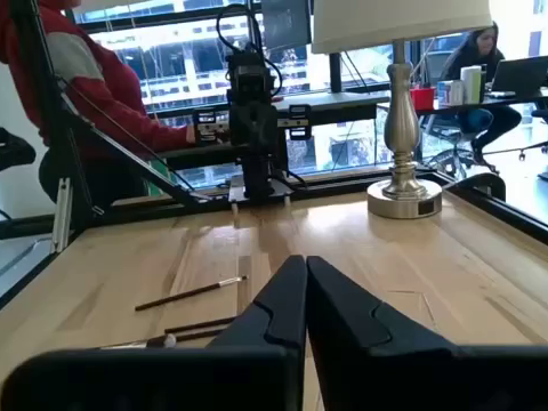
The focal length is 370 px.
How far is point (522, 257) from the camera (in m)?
0.465
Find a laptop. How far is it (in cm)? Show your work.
Location: (521, 75)
Endpoints: (493, 80), (546, 74)
Span in pixels = √((546 − 493)² + (80 − 74)²) = 53 px
Real span ≈ 36.2 cm
Distance = focal length × real span / span in pixels = 370 × 36.2 / 53 = 252.7 cm
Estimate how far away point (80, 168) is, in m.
0.718
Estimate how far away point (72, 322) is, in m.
0.438
